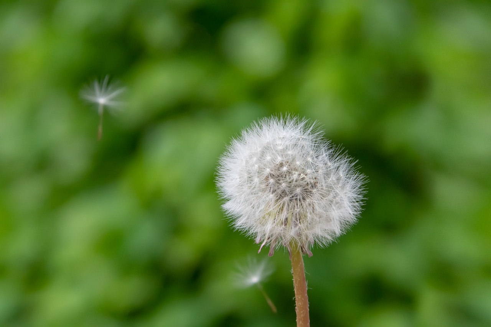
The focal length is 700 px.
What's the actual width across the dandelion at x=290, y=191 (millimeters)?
about 35 millimeters
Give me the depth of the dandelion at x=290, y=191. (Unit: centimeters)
about 17.8 centimeters
